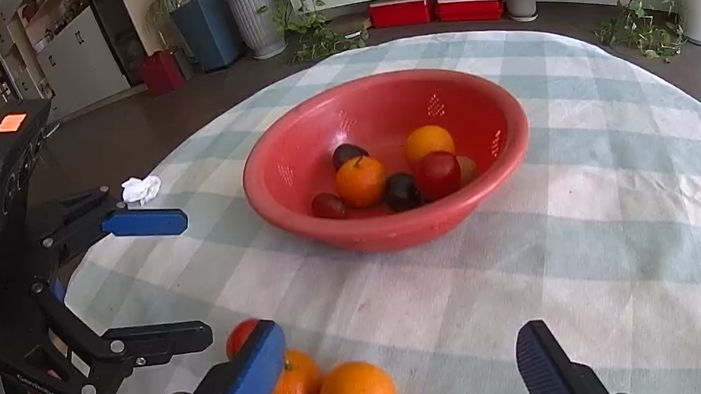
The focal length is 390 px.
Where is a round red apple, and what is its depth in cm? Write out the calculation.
Position in the image: (436, 172)
Edges: (416, 185), (458, 164)
Apparent size = sqrt((458 - 416)**2 + (185 - 164)**2) = 47 px
Physical size ~ 3.0 cm
Distance = focal length * physical size / apparent size = 390 * 3.0 / 47 = 24.9 cm
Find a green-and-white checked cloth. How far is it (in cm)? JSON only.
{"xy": [665, 255], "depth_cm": 20.1}
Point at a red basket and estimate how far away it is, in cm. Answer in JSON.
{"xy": [373, 112], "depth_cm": 33.0}
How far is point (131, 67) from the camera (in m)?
2.552
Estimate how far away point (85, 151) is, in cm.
216.7
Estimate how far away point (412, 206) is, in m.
0.260
